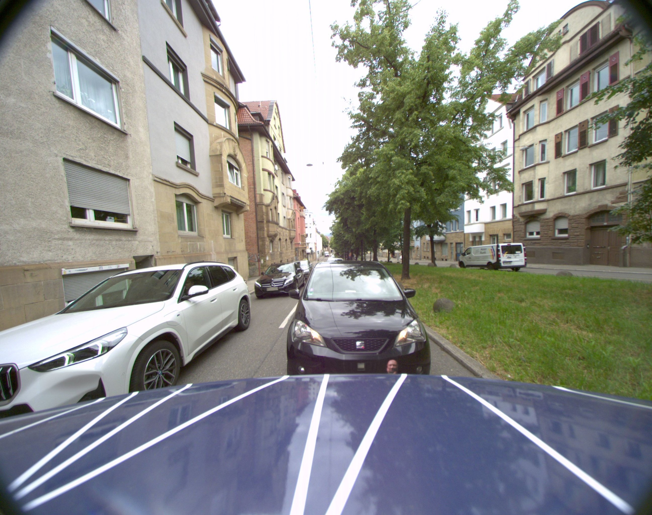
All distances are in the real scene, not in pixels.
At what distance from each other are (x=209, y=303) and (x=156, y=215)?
23.0 feet

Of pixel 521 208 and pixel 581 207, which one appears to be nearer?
pixel 581 207

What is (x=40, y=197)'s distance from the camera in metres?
5.24

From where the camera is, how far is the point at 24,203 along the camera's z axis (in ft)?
16.3

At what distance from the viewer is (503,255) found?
48.4ft

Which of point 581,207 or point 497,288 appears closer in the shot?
point 497,288

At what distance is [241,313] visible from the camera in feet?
17.1

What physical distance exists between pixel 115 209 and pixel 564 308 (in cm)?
1234

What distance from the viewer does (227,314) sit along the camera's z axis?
14.6 ft

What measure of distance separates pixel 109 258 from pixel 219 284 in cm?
475

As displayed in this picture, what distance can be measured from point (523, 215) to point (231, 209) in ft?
83.3

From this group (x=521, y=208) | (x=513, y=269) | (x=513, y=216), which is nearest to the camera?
(x=513, y=269)

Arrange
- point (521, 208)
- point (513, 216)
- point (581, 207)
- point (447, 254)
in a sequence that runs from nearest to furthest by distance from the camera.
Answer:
1. point (581, 207)
2. point (521, 208)
3. point (513, 216)
4. point (447, 254)

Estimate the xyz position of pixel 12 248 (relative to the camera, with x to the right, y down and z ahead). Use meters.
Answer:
(-6.57, -0.25, 4.78)

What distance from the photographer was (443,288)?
350 inches

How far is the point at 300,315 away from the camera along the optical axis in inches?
117

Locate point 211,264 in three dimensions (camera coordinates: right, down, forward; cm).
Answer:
(-624, 25, 1240)

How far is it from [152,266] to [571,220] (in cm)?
2685

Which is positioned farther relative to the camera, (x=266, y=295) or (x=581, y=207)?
(x=581, y=207)

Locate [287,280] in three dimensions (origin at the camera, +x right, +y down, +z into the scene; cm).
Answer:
(-164, 84, 949)

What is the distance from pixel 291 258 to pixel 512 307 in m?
31.9

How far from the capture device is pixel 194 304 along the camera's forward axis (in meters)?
3.29

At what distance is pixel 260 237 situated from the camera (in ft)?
73.3
